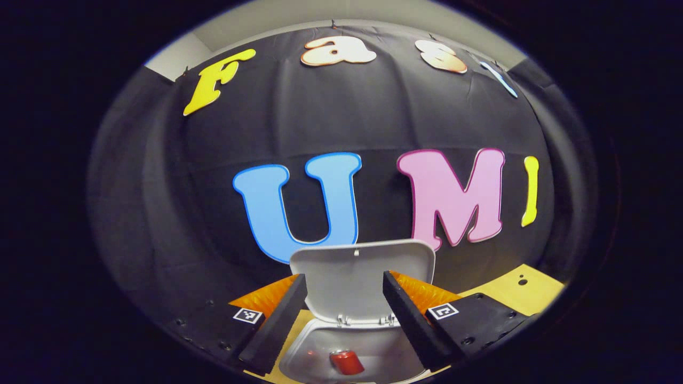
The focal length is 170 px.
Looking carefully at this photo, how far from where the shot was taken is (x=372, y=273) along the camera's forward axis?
0.179 metres

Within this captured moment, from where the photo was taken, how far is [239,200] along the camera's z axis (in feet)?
1.324

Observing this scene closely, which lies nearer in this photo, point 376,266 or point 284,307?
point 284,307

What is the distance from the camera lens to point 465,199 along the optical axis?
1.186 ft

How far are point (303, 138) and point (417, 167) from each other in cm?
27.7

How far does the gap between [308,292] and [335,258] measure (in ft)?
0.275

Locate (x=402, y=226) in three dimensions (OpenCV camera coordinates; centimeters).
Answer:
(14.9, 8.3, 39.6)

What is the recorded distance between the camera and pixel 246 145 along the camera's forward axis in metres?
0.378

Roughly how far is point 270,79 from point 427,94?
44.1 cm

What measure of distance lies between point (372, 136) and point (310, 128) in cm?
14.6

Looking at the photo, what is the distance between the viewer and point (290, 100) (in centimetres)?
36.0

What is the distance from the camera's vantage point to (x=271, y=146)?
0.376 metres

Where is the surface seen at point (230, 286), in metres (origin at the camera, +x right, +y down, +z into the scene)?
(-0.441, 0.400, 0.478)

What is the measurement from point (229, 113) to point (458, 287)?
3.288ft

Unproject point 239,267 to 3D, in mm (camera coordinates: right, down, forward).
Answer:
(-348, 273, 461)

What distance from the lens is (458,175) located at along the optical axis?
0.356m

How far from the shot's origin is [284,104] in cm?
36.1

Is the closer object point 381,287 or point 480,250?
point 381,287

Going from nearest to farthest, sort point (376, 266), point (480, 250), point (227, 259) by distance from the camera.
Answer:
1. point (376, 266)
2. point (480, 250)
3. point (227, 259)

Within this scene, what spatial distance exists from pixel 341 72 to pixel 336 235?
0.491 m

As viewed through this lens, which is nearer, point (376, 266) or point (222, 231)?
point (376, 266)

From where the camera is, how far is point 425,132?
0.350 meters

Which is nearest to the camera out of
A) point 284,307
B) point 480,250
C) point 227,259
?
point 284,307
